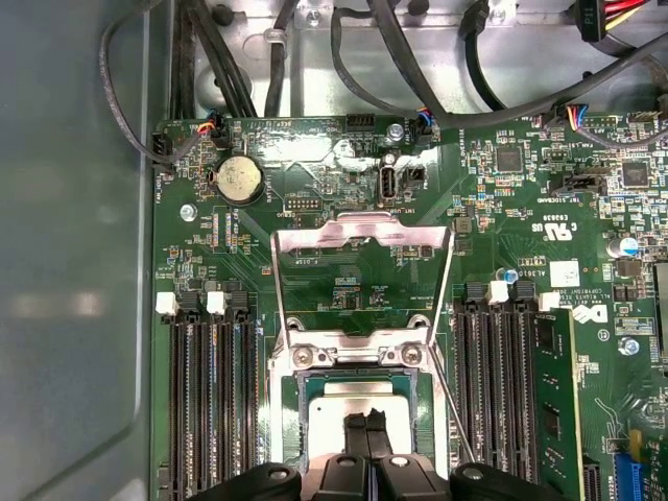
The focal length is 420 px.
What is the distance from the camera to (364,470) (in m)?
0.109

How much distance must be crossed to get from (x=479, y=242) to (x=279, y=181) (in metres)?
0.094

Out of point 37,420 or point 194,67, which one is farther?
point 194,67

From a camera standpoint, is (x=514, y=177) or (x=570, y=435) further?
(x=514, y=177)

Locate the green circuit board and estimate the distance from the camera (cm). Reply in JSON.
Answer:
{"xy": [522, 209], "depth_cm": 18.6}

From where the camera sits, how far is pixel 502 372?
0.177m

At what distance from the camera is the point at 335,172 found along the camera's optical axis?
0.617 feet

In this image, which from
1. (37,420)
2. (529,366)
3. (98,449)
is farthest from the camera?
(529,366)

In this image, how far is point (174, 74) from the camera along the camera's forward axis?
0.204 m

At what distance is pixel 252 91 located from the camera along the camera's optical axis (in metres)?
0.209

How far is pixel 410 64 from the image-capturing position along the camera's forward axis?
0.141 meters

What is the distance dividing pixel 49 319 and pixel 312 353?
0.095 metres

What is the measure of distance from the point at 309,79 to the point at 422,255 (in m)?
0.105

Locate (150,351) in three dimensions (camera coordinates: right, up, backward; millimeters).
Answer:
(-79, -41, -180)

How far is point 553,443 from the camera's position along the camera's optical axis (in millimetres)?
162

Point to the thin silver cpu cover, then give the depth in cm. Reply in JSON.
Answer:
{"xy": [360, 232], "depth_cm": 17.5}

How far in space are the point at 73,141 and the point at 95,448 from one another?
0.105 meters

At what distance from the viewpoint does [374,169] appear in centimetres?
18.8

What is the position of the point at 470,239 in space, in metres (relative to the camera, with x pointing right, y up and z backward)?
(0.062, 0.008, -0.185)
